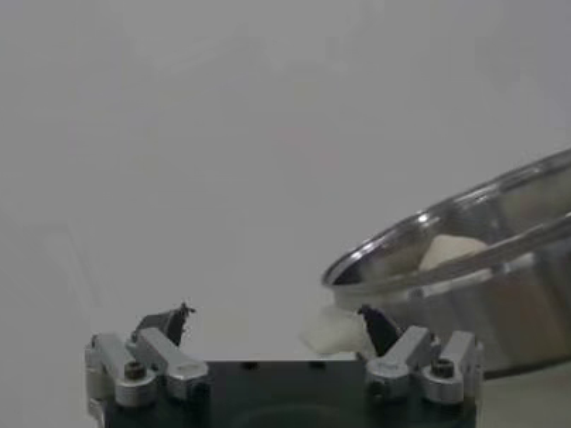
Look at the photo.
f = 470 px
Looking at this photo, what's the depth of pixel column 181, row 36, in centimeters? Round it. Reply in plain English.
Estimated at 65 centimeters.
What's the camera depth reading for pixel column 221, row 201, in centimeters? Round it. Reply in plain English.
Depth: 65 centimeters.
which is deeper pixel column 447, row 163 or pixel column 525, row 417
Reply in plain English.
I think pixel column 447, row 163.
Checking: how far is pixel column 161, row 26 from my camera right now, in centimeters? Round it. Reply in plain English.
Pixel column 161, row 26 sits about 65 centimeters away.
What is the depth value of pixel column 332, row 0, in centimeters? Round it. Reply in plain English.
Its depth is about 71 centimeters.
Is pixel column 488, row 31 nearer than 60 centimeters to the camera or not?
No
